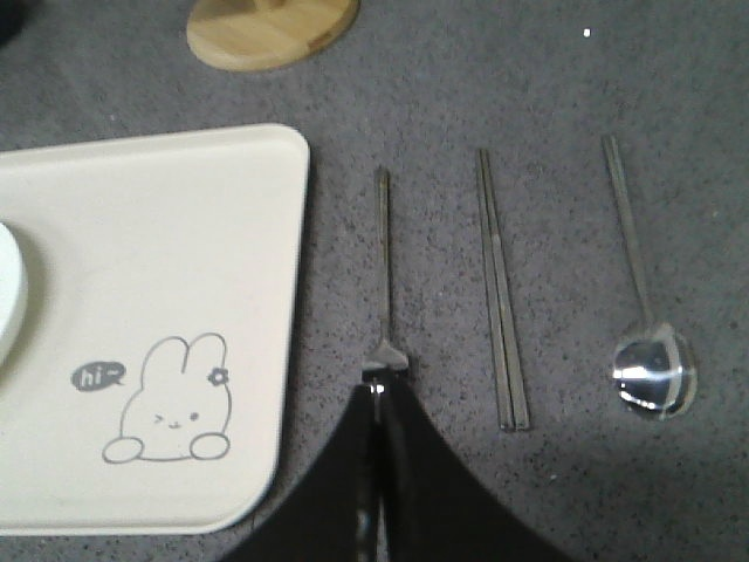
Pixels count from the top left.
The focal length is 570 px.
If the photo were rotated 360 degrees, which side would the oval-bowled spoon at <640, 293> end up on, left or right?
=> right
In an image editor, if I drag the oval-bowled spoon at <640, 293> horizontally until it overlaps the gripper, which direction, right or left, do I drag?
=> left
